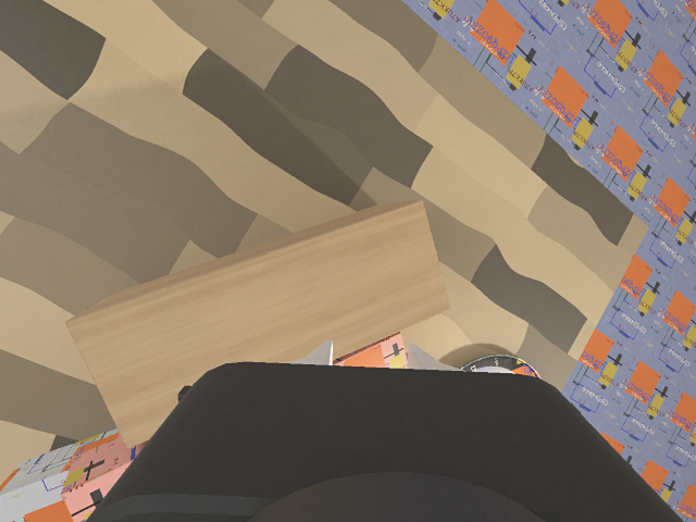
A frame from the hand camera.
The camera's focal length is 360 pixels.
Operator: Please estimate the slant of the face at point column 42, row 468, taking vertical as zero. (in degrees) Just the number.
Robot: 0
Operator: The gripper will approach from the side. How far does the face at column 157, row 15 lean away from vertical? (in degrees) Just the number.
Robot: 90
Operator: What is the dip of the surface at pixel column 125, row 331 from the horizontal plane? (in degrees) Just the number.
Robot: 0
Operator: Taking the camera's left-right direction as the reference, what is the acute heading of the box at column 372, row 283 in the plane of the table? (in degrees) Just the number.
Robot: 18
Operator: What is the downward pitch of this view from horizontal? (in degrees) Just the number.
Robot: 72
